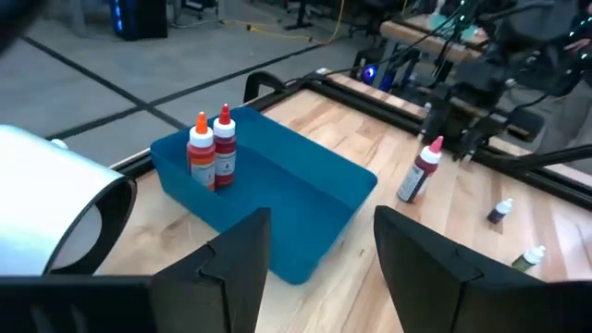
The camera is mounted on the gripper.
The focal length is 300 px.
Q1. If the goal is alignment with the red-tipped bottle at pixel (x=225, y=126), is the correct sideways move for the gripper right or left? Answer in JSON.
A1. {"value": "left"}

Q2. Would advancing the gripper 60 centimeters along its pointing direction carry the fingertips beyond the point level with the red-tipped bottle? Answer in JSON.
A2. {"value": true}

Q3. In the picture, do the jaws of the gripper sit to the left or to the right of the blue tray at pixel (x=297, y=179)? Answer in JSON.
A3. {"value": "right"}

